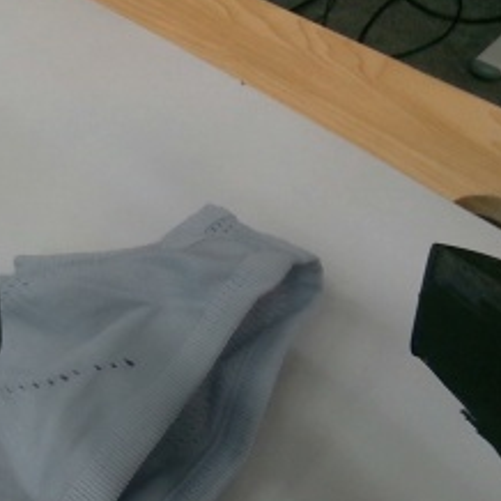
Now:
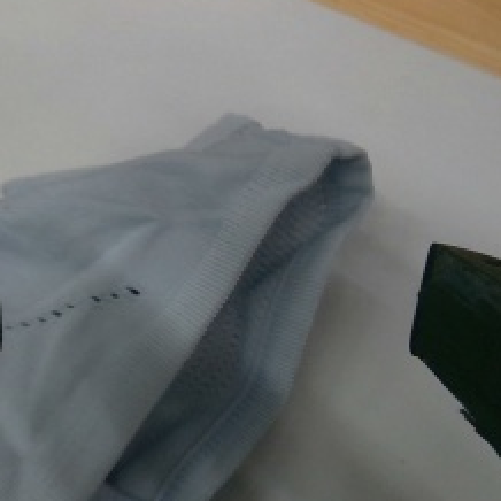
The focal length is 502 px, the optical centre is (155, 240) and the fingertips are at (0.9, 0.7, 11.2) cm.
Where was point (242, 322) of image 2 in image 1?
[214, 389]
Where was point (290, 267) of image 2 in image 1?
[255, 345]
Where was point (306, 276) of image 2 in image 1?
[268, 353]
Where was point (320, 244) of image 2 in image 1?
[280, 328]
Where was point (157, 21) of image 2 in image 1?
[148, 108]
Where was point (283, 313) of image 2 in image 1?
[248, 383]
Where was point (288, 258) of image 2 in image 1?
[254, 337]
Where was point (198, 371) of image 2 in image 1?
[175, 429]
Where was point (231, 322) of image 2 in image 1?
[205, 389]
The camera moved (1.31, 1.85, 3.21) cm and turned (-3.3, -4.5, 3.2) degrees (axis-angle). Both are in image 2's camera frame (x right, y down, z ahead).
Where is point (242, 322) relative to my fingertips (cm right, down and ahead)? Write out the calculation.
Same point in image 1: (214, 389)
Lens distortion: small
Corrected for the turn = (214, 389) rotated by (3.3, 4.5, -3.2) degrees = (261, 355)
Disparity in y = 355 - 322 = 33 px
Pixels from centre = 355 - 240 = 115 px
Depth = (focal length · move down - pixels from centre · move ahead) / disparity = (502 · 1.85 - 115 · 3.21) / 33 = (928.7 - 369.15) / 33 = 559.55 / 33 = 17.0 cm
Right of the camera = (x - centre x) · depth / focal length = (242 - 155) · 17.0 / 502 = 2.9 cm
Down from the camera = (y - centre y) · depth / focal length = (322 - 240) · 17.0 / 502 = 2.8 cm
Offset = (right, down, depth) - fingertips = (2.9, 2.8, 17.0) - (0.9, 0.7, 11.2) = (2.0, 2.1, 5.8) cm
If I closed now, would that point be between the fingertips? no
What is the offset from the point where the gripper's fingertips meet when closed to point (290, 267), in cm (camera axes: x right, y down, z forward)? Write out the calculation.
Same point in image 1: (255, 345)
Lens distortion: small
Corrected for the turn = (255, 345) rotated by (3.3, 4.5, -3.2) degrees = (300, 310)
Disparity in y = 310 - 267 = 43 px
Pixels from centre = 310 - 240 = 70 px
Depth = (focal length · move down - pixels from centre · move ahead) / disparity = (502 · 1.85 - 70 · 3.21) / 43 = (928.7 - 224.7) / 43 = 704 / 43 = 16.4 cm
Right of the camera = (x - centre x) · depth / focal length = (290 - 155) · 16.4 / 502 = 4.4 cm
Down from the camera = (y - centre y) · depth / focal length = (267 - 240) · 16.4 / 502 = 0.9 cm
Offset = (right, down, depth) - fingertips = (4.4, 0.9, 16.4) - (0.9, 0.7, 11.2) = (3.5, 0.2, 5.2) cm
If I closed now, would that point be between the fingertips? no
